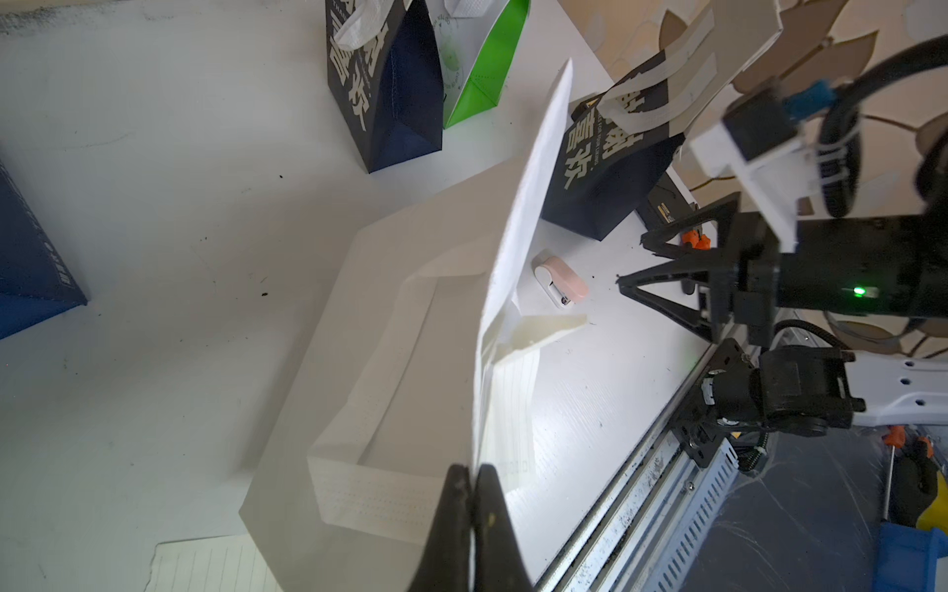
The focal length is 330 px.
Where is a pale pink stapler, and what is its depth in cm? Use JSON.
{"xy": [564, 286], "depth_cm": 41.9}
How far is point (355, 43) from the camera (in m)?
0.28
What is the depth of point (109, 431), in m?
0.25
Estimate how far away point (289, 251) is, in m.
0.33
